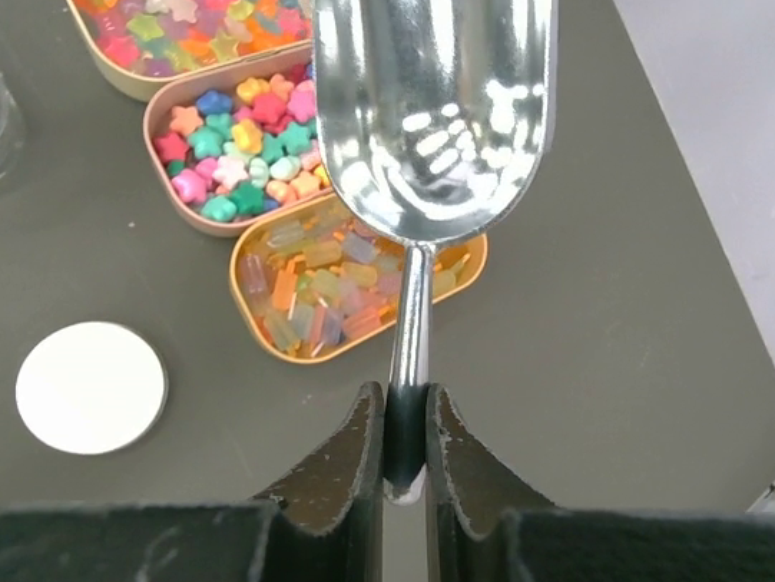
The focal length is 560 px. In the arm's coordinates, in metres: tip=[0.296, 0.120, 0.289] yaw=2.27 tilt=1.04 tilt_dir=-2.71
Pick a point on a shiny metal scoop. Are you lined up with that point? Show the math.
Shiny metal scoop: pixel (434, 62)
Going straight down, the gripper lands at: (254, 386)
Gap right in the picture ≈ -0.007 m (as if seen from straight overhead; perspective puts the point's pixel right of the landing spot)
Gap up in the picture ≈ 0.077 m
Picture right, in the arm's axes = (cos(yaw), sin(yaw)) = (cos(2.27), sin(2.27)) = (-0.644, 0.765)
Picture up, in the arm's axes = (-sin(yaw), cos(yaw)) = (-0.765, -0.644)
Move = gap right × picture right + gap up × picture up = -0.007 × (-0.644, 0.765) + 0.077 × (-0.765, -0.644) = (-0.054, -0.055) m
Target = tip + move = (0.296, 0.120) + (-0.054, -0.055) = (0.242, 0.065) m
Length of the move = √((-0.054)² + (-0.055)²) = 0.077 m
Lined up (within 0.02 m)? 0.077 ≥ 0.02, so no
